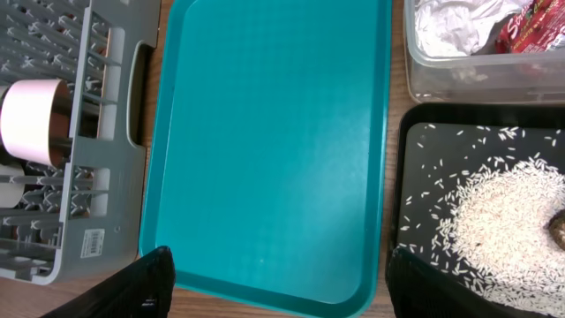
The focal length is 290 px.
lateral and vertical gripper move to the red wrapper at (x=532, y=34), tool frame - 9.3 inches to the right; 2.6 inches up
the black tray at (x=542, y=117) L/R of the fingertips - right
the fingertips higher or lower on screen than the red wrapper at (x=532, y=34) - lower
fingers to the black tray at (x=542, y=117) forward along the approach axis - 7.2 inches
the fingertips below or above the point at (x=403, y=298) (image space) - above
